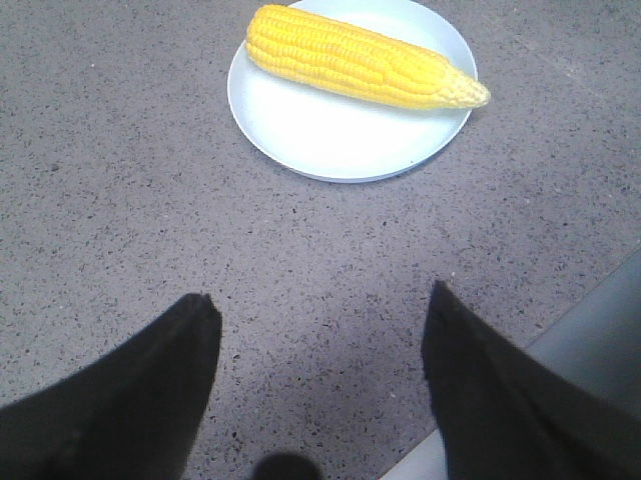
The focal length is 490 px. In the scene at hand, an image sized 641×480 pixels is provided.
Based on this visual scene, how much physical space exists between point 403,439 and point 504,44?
30.9 cm

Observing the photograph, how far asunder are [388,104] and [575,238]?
0.159 metres

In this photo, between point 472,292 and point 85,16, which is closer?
point 472,292

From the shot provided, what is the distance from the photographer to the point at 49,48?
1.405ft

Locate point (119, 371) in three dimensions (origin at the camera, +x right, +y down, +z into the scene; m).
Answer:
(-0.033, 0.025, 0.081)

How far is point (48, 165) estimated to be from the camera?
0.366 metres

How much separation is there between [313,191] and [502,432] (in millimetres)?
267

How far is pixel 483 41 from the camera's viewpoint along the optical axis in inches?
15.79

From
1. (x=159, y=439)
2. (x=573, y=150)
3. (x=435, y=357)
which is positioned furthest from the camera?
(x=573, y=150)

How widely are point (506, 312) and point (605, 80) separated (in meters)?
0.207

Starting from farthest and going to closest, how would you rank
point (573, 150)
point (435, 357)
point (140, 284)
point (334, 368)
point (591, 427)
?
point (573, 150) > point (140, 284) > point (334, 368) > point (435, 357) > point (591, 427)

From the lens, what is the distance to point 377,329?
0.959 feet

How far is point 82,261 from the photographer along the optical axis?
32.5cm

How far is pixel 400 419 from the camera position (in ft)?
0.881

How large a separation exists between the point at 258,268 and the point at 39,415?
247 mm

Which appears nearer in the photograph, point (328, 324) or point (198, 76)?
point (328, 324)

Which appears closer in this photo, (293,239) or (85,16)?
(293,239)

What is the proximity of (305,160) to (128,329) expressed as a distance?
0.159 meters

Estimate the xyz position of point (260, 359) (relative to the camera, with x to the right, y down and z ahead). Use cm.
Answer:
(-3.5, 8.3, 28.8)

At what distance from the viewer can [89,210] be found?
345mm

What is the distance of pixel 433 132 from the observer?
0.352 m

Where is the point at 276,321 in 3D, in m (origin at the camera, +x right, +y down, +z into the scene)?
(-0.027, 0.063, 0.298)

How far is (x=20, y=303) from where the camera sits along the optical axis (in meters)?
0.314
